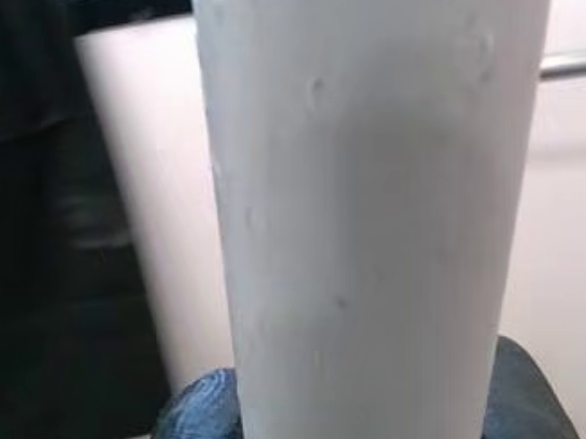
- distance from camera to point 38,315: 83.1 centimeters
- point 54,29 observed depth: 67.2 centimeters
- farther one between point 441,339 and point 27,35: Point 27,35
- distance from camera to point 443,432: 6.2 centimeters
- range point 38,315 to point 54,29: 33.6 centimeters
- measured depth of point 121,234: 79.2 centimeters
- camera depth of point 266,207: 5.8 centimeters
